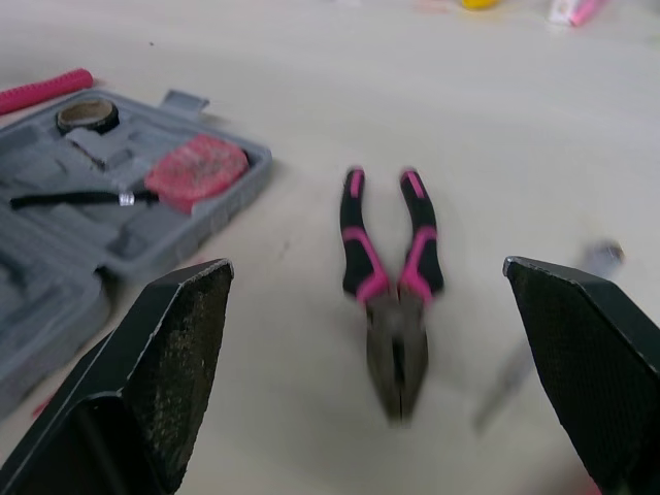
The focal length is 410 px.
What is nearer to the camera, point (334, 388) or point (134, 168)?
point (334, 388)

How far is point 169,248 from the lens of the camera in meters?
0.21

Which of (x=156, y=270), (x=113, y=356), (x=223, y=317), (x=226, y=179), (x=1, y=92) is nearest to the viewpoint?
(x=113, y=356)

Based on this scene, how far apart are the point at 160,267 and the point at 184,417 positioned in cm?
15.4

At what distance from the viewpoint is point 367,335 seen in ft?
0.61

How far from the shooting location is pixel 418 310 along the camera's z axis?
0.18 meters

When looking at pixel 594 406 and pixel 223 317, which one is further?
pixel 223 317

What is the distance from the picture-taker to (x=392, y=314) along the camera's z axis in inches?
7.26

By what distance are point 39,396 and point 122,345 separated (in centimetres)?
15.2

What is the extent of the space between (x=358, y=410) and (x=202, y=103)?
0.25 metres

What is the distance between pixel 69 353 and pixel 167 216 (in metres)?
0.09

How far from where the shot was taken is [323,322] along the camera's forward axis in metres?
0.19

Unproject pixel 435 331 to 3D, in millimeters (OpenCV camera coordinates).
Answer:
(49, 38, 188)

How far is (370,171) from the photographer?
10.50 inches

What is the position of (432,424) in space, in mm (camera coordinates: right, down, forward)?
(40, 69, 160)

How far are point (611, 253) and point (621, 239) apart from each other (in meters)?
0.01

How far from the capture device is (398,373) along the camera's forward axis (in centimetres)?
16.8

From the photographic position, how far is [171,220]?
232 mm

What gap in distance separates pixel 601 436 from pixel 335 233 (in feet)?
0.57

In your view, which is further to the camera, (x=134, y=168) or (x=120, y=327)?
(x=134, y=168)

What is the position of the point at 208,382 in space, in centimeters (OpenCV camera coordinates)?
(-2.5, 2.7, 8.2)

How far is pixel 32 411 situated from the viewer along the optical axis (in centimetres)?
16.8

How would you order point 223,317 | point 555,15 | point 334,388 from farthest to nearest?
point 555,15, point 334,388, point 223,317
